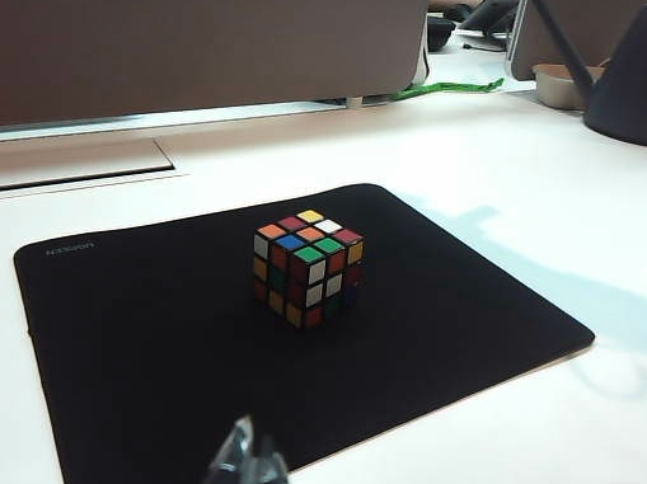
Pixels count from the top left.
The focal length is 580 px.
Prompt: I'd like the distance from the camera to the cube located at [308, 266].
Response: 0.384 meters.

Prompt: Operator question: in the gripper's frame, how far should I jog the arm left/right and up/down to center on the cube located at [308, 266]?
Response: 0.008 meters right; 0.128 meters down.

